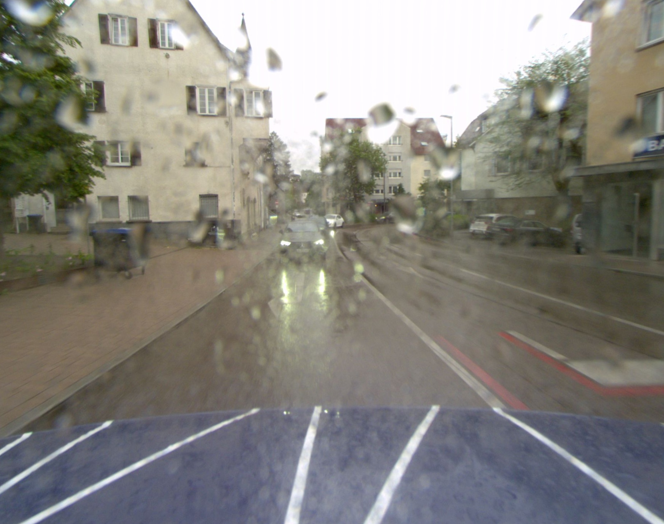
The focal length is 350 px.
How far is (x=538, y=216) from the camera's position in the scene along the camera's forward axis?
23371 millimetres

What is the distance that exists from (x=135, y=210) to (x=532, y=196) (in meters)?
24.2

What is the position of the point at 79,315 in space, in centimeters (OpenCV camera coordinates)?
(-459, 95, 625)

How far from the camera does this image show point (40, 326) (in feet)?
18.0

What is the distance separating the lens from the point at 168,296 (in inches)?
308

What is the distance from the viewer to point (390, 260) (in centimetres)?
1394

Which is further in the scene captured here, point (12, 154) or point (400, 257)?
point (400, 257)

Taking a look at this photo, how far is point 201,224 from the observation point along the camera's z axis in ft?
59.3

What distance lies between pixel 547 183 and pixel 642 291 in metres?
17.1

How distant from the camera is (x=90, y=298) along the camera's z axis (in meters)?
7.38

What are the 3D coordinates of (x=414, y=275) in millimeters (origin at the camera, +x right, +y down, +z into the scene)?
(2447, 362, 10614)

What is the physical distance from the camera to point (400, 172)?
57.5m

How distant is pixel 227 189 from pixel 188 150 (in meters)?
2.77

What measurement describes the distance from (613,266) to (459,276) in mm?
5097

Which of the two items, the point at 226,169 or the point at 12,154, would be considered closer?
the point at 12,154

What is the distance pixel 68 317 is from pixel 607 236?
15.7 metres

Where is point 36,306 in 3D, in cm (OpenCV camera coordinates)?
(-573, 85, 662)

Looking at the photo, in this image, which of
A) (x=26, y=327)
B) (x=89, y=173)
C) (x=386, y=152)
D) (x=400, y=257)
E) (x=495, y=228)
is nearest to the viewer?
(x=26, y=327)

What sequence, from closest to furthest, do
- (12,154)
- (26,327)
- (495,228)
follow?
(26,327) → (12,154) → (495,228)

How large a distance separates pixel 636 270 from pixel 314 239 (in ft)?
33.1

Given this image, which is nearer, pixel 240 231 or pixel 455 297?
pixel 455 297

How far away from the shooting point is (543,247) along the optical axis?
1961cm

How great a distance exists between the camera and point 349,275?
35.3ft
